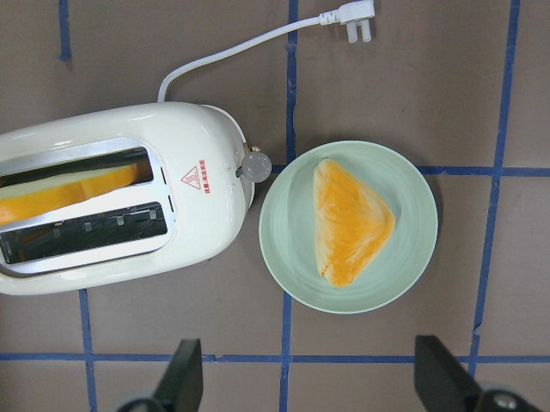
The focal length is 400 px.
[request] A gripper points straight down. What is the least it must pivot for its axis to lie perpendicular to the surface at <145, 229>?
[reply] ~86 degrees.
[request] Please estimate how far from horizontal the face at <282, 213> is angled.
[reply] ~13 degrees.
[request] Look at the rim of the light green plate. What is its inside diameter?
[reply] ~19.2 cm.
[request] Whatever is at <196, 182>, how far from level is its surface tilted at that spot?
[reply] ~2 degrees.
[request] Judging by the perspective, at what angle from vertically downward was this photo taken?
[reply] ~11 degrees.
